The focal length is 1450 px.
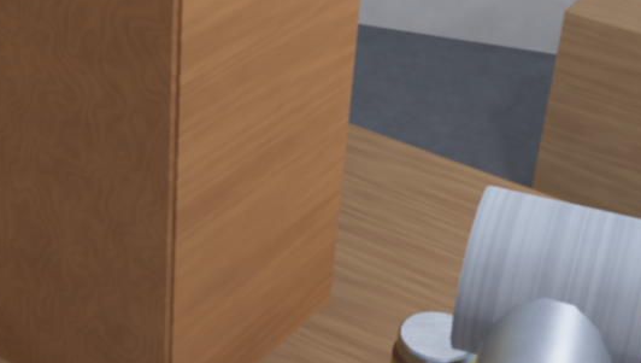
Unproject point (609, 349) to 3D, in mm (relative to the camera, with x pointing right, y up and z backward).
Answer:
(130, -75, -650)

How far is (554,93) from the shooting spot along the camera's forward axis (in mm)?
2814

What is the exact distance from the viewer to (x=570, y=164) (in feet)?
9.398

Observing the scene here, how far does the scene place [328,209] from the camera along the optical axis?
48.92 inches

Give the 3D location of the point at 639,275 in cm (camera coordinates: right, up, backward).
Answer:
(14.2, -4.2, -64.6)

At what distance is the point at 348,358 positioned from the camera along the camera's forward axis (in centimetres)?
124.5

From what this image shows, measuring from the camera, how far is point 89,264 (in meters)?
1.096

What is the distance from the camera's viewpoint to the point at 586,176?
2858mm

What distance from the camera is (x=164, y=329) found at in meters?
1.080

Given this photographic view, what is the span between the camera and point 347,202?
1457mm

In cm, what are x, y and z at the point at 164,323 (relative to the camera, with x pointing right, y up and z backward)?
(-11.6, -10.5, -107.7)

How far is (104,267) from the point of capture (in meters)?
1.088
